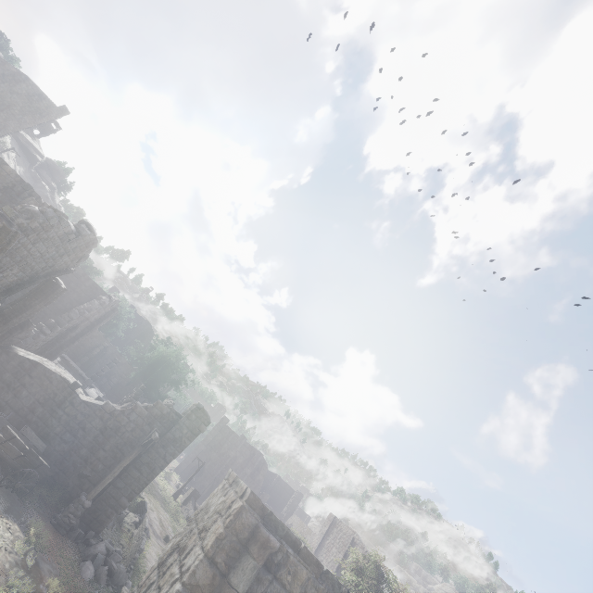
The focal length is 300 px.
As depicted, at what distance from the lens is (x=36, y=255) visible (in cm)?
1081

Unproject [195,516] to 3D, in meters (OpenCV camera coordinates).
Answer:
(-2.96, 6.48, 8.73)

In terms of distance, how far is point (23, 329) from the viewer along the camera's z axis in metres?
14.2

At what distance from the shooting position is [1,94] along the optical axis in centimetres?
4109

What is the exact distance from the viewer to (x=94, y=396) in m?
30.3

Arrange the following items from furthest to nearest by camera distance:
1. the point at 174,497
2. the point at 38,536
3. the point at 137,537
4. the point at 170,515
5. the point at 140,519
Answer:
1. the point at 174,497
2. the point at 170,515
3. the point at 140,519
4. the point at 137,537
5. the point at 38,536

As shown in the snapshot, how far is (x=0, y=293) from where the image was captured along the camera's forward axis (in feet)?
36.7

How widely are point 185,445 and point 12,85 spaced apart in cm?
5667

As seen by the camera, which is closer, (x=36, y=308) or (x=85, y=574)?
(x=85, y=574)

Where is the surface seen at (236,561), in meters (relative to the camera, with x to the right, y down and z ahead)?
(-1.39, 6.13, 6.88)

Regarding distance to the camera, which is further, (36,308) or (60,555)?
(36,308)

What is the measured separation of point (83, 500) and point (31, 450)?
315 centimetres

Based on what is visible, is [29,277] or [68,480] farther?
[68,480]

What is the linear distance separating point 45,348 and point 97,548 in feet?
45.8

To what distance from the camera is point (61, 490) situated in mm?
13188

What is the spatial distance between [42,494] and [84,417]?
3227 mm

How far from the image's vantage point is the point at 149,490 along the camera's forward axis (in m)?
28.5

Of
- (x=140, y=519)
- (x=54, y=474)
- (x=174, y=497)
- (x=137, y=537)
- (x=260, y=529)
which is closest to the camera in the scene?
(x=260, y=529)

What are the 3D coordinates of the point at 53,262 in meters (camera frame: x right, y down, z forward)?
(-9.87, -1.37, 12.03)

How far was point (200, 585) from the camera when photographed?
6.50m

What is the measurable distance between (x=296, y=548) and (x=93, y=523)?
12.1m

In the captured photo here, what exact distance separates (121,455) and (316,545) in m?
41.1

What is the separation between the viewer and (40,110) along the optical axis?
44.3 metres
